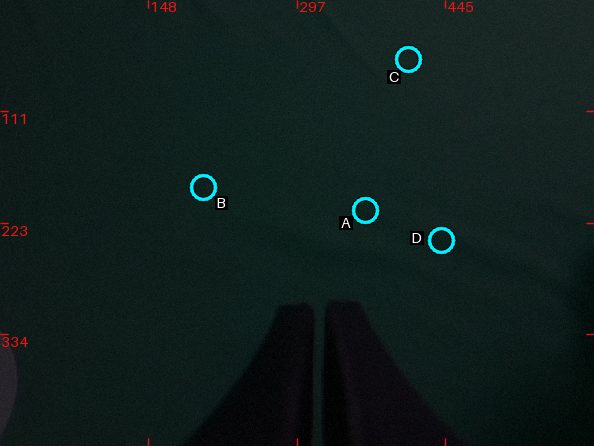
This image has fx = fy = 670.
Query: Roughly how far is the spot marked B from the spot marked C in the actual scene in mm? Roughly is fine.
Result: 199 millimeters
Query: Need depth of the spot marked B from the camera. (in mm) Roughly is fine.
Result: 448 millimeters
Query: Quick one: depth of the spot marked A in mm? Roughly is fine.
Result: 438 millimeters
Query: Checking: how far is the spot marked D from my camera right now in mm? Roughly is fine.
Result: 425 millimeters
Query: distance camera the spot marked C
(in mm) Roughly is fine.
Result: 526 millimeters
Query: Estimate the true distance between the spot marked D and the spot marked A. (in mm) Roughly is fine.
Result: 52 millimeters
